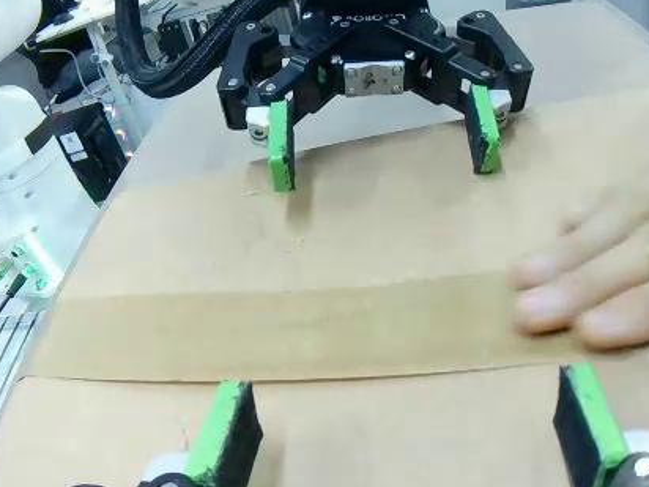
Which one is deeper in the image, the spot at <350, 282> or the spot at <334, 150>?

The spot at <334, 150>

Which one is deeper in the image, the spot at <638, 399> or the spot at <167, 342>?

The spot at <167, 342>

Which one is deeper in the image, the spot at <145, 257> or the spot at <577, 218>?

The spot at <145, 257>

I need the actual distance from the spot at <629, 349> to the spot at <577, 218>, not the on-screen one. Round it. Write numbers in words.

Six centimetres

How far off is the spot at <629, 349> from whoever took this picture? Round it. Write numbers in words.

Sixteen centimetres

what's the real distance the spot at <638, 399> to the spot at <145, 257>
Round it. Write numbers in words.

Twenty-two centimetres

